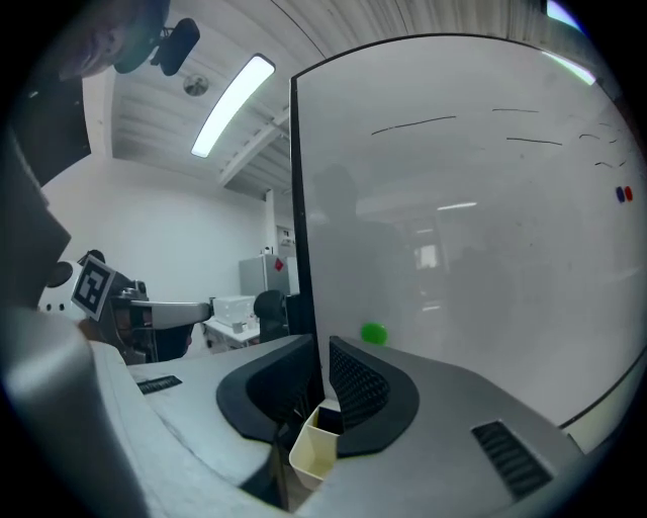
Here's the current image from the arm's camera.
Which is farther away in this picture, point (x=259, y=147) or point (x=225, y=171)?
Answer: point (x=225, y=171)
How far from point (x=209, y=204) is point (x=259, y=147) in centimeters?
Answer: 123.7 cm
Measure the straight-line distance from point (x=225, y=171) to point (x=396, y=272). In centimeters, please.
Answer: 288.9 cm
